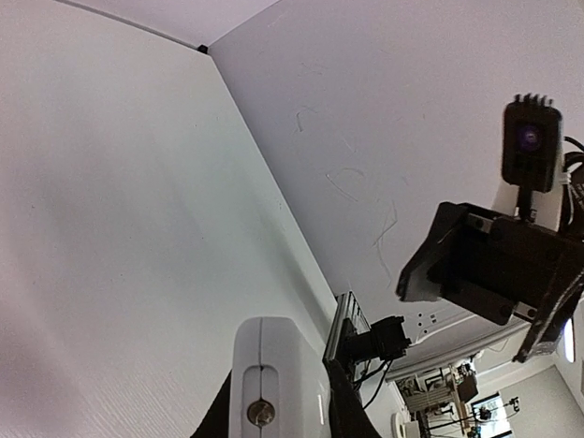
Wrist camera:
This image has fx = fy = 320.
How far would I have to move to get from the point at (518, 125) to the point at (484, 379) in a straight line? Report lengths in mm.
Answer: 5911 millimetres
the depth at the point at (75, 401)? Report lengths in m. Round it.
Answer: 0.17 metres
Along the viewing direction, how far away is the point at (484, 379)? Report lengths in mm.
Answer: 4289 millimetres
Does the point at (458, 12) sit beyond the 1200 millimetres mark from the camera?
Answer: nope
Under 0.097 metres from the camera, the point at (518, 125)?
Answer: nope
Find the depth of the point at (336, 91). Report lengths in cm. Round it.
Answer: 69 centimetres
